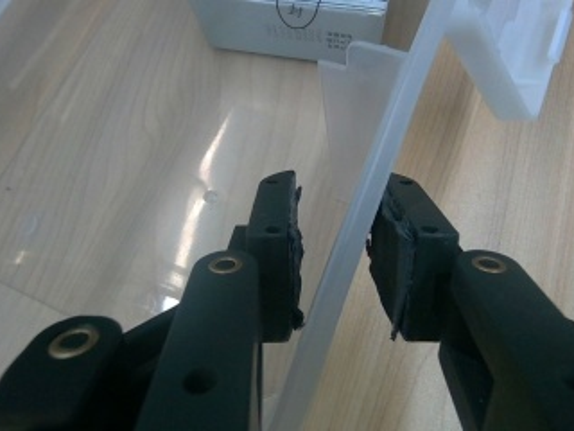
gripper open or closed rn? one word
Open
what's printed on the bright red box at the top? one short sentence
The box at the top is whitish grey, not red, and it has a circled mark and some small print on it.
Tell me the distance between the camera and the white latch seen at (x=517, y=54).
4.6 in.
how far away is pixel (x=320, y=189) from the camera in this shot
6.9 in.
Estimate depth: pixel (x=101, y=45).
8.6 in.
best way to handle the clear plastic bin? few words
pinch the side wall gently
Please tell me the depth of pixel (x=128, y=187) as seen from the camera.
7.5 in.
